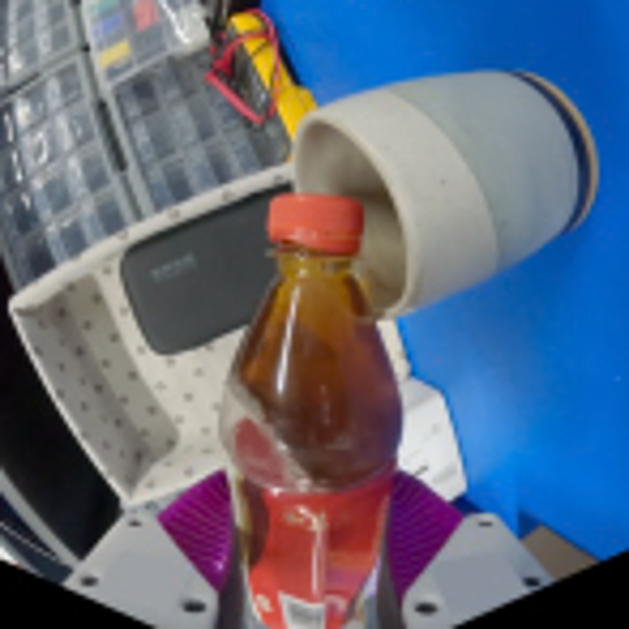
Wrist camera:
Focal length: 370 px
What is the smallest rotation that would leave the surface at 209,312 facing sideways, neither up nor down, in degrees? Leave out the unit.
1
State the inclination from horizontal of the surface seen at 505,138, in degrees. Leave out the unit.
89
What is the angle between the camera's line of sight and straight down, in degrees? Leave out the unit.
78
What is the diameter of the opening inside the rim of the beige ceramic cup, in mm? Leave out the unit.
63
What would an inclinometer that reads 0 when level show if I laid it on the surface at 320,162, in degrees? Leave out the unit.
83
